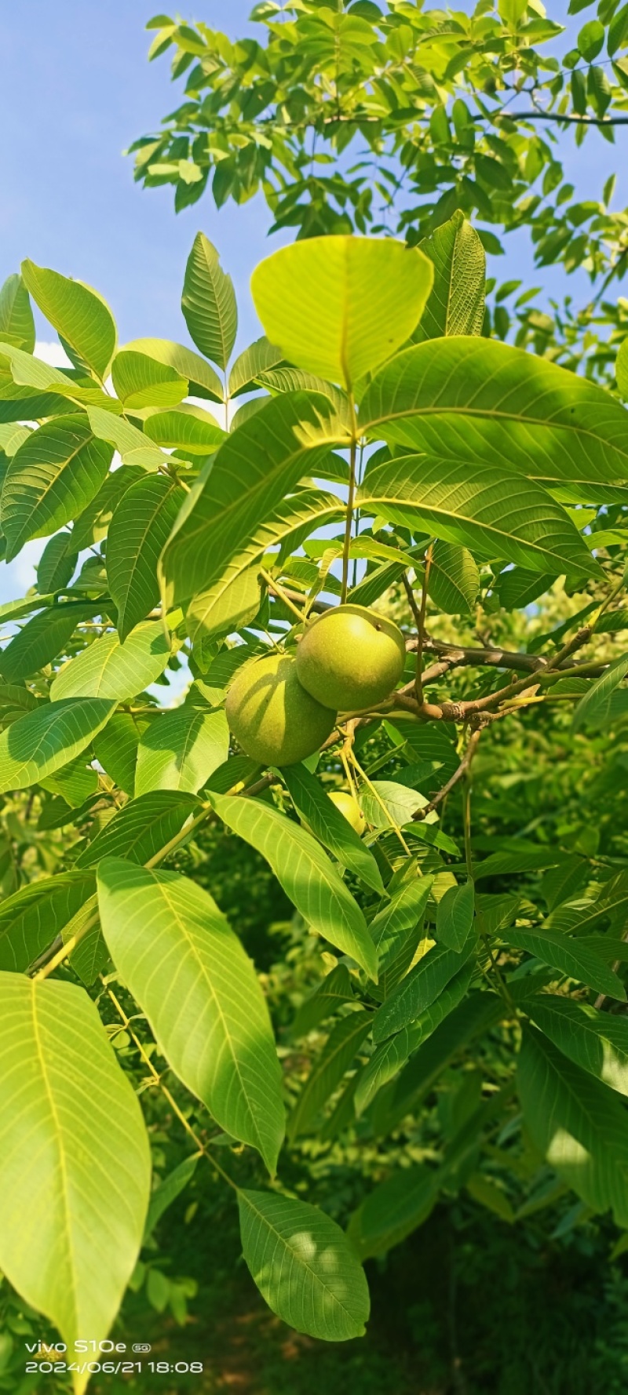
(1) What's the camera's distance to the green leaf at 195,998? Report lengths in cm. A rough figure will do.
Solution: About 43cm.
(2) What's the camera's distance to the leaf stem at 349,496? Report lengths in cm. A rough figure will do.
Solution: About 53cm.
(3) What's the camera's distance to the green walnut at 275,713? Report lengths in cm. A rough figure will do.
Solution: About 55cm.
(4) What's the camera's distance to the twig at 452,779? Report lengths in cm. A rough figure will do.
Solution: About 70cm.
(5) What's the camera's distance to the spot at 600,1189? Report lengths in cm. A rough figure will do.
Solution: About 58cm.
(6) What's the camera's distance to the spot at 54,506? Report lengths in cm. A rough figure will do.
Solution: About 62cm.
